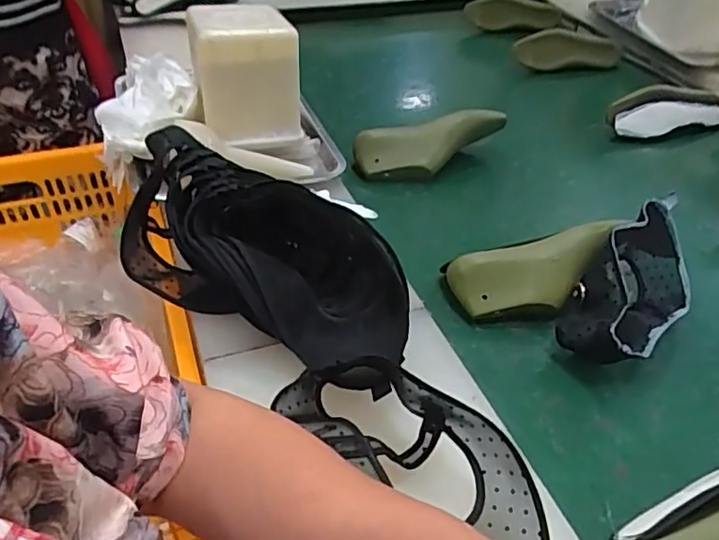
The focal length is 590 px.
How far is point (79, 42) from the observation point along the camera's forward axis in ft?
3.926

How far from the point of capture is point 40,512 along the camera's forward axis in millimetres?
243

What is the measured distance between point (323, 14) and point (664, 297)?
119.1 centimetres

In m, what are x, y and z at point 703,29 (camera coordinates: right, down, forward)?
(0.712, -0.497, 1.219)

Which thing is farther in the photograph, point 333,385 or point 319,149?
point 319,149

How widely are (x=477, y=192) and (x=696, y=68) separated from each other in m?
0.711

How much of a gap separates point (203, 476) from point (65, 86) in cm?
107.3

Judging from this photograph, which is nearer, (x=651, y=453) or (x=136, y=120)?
(x=651, y=453)

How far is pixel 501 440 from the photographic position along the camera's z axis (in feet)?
1.532

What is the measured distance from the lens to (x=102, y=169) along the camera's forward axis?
1.009 metres

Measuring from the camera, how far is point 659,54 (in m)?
1.303

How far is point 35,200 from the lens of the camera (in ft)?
3.279

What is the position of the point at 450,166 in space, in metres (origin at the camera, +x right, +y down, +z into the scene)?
(0.152, -0.173, 0.980)

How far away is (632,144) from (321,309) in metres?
0.796

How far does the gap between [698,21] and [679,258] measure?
2.354 feet

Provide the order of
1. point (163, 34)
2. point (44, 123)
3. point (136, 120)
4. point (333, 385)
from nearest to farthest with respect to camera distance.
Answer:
point (333, 385) < point (136, 120) < point (44, 123) < point (163, 34)

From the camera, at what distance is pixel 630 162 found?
1094mm

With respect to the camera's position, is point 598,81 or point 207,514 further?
point 598,81

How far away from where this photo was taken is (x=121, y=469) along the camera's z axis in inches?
11.86

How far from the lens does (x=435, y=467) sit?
49.8 cm

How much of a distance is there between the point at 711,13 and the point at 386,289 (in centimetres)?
105.9

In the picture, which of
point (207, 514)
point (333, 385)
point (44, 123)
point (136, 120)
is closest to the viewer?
point (207, 514)

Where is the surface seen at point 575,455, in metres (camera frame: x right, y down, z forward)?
(0.218, 0.187, 0.594)
